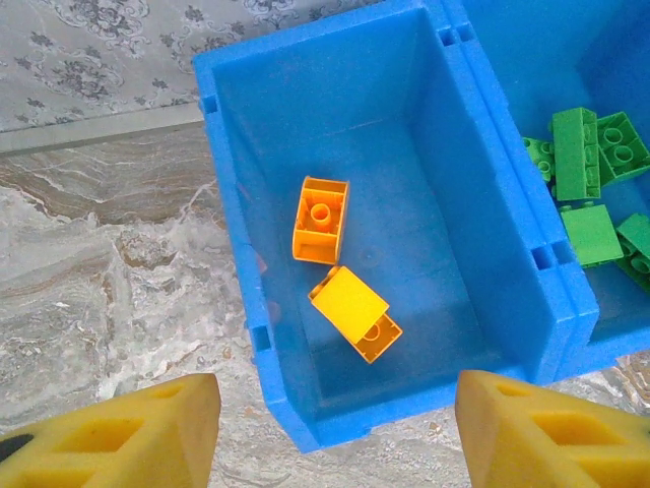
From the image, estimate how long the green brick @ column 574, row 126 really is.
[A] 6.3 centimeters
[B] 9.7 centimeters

[A]

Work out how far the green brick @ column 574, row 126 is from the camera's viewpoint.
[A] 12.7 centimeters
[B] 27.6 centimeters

[B]

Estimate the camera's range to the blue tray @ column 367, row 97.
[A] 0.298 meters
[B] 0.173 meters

[A]

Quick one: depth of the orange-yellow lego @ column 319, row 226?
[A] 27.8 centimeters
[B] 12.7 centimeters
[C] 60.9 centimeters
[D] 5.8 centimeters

[A]

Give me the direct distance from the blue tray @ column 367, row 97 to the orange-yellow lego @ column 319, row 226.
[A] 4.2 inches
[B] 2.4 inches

[A]

